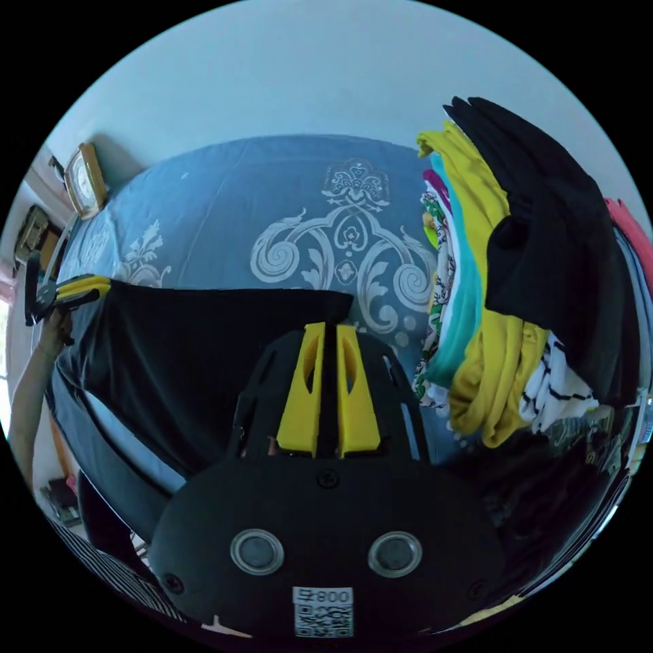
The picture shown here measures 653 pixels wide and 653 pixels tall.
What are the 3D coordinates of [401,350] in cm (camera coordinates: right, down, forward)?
(7.5, 2.0, 18.9)

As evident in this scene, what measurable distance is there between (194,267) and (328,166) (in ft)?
0.855

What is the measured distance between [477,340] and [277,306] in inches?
7.19

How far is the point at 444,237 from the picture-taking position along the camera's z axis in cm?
15.0

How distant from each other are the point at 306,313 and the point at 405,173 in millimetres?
296

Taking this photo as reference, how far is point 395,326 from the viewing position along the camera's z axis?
0.194 m

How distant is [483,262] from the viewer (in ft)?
0.301

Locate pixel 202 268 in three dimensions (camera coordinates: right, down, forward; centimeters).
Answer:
(-16.9, -8.4, 21.3)

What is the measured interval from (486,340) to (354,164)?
32.8 centimetres

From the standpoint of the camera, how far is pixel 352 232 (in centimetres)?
21.7

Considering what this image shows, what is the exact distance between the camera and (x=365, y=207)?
0.226m

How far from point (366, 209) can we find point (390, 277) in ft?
0.354

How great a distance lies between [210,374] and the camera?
0.187 meters

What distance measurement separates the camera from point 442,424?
17.1cm

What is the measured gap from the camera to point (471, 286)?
4.30 inches

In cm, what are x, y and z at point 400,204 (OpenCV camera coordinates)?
(10.2, -18.2, 22.7)

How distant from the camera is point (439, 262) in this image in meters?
0.155

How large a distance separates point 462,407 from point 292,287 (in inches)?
7.49
